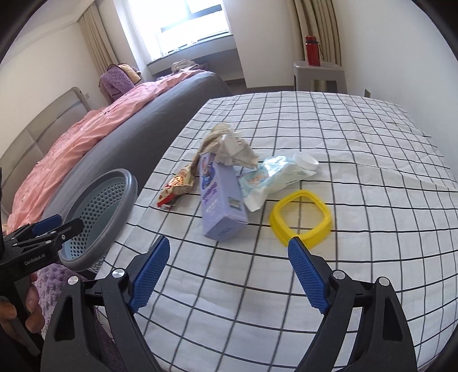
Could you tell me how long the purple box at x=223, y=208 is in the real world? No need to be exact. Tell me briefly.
Best guess, 97 mm.

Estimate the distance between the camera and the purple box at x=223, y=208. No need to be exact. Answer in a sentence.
It's 179 mm away.

